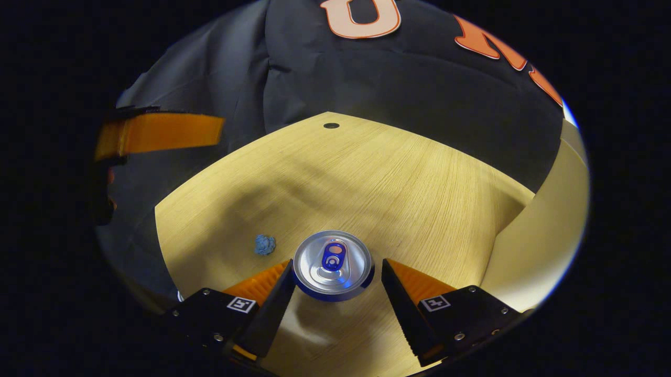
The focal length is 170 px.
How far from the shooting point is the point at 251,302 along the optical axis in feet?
0.220

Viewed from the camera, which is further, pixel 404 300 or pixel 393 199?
pixel 393 199

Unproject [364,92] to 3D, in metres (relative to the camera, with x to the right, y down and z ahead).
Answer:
(0.098, -0.406, 0.499)

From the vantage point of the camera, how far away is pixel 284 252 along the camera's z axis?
7.60 inches

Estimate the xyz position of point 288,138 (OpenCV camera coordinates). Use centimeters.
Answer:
(-13.3, -16.9, 42.5)

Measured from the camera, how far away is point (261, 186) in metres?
0.283

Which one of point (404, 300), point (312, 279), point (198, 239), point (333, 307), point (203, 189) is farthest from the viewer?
point (203, 189)

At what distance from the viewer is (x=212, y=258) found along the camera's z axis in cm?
17.6

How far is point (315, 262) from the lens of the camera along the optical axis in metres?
0.121

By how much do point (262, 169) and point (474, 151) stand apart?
23.05 inches

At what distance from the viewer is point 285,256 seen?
7.45 inches

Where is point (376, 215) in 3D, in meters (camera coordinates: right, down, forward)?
(0.057, 0.037, 0.237)

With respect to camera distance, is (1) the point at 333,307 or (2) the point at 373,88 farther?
(2) the point at 373,88

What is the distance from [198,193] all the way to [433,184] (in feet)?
1.576

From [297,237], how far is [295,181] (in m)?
0.122

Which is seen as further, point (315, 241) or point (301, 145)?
point (301, 145)

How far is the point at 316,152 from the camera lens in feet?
1.193

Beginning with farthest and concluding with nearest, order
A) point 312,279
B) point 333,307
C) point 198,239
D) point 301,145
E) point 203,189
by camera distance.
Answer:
1. point 301,145
2. point 203,189
3. point 198,239
4. point 333,307
5. point 312,279

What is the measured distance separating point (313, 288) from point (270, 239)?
0.391 feet

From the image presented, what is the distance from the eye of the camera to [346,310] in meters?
0.139

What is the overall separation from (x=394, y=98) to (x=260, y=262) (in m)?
0.607

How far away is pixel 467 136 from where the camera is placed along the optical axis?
0.366 m

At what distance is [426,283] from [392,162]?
0.288 meters
